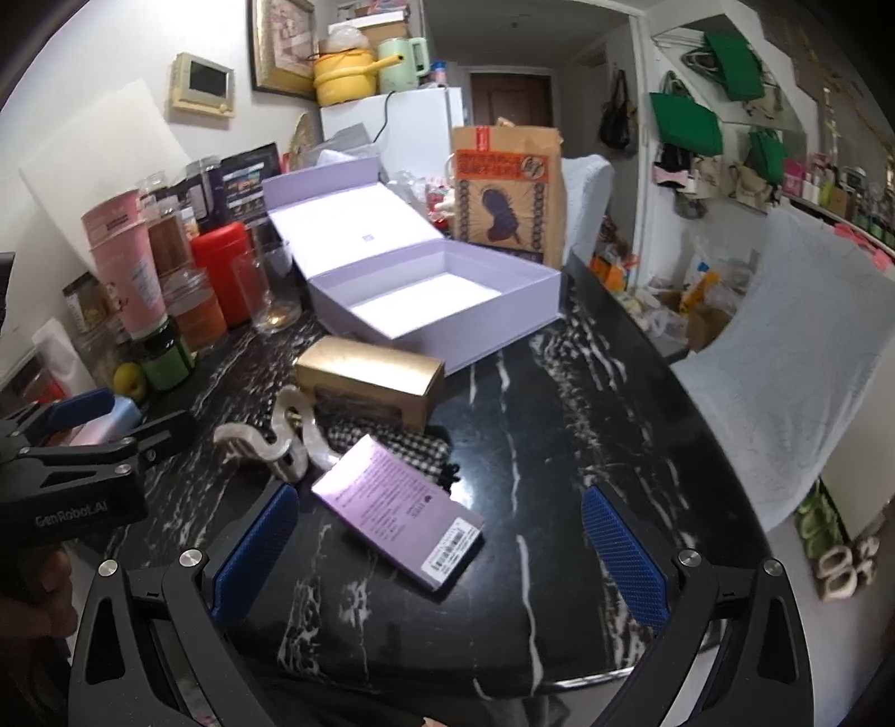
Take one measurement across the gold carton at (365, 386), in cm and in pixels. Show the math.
Physical span ≈ 5.3 cm
Endpoints: (358, 416), (375, 345)
Span in the image = √((375 − 358)² + (416 − 345)²) = 73 px
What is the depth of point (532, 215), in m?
0.427
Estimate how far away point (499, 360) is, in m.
0.334
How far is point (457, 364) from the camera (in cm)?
32.2
